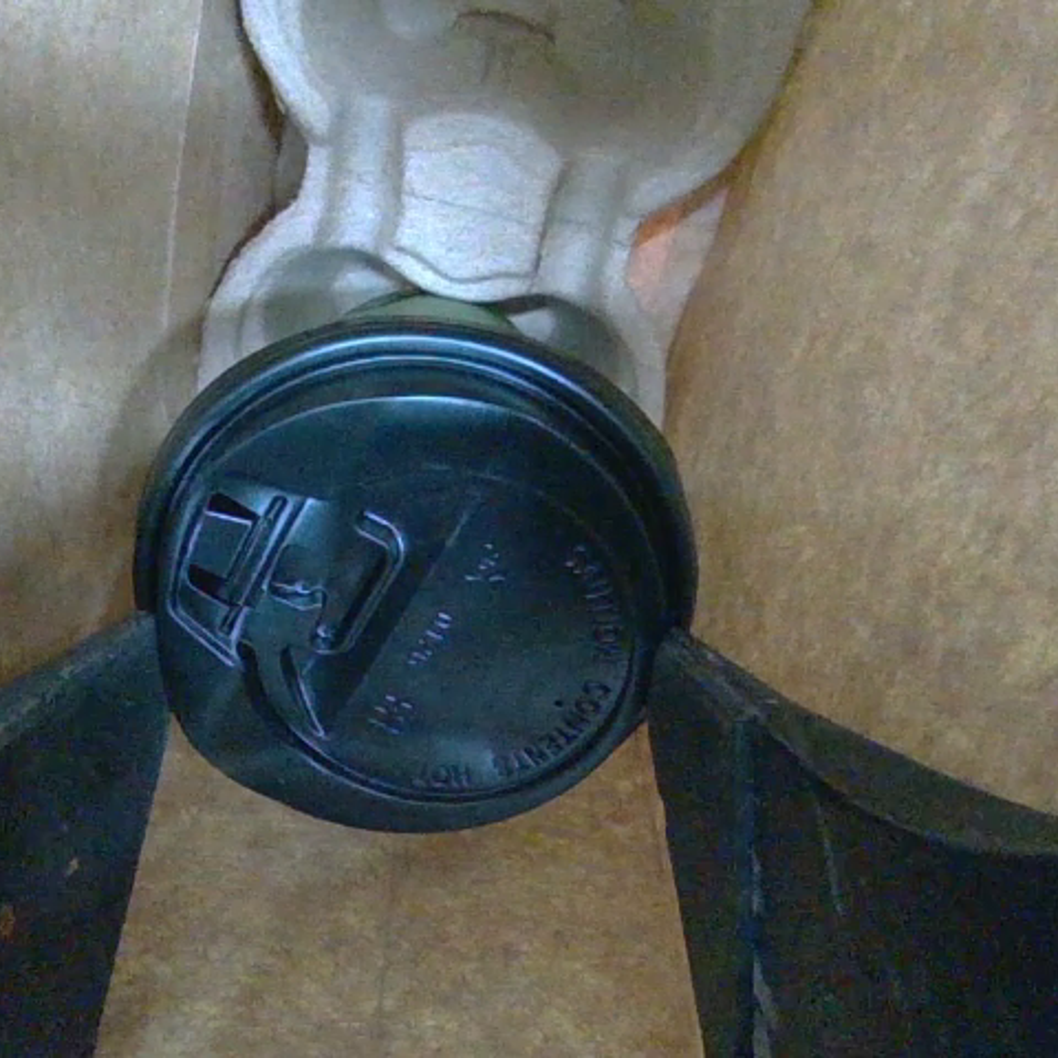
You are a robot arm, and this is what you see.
the round black plastic lid, width
I need it in millimetres. Just the number.
81

Report the depth value at the round black plastic lid. I need it in millimetres. Just the number.
134

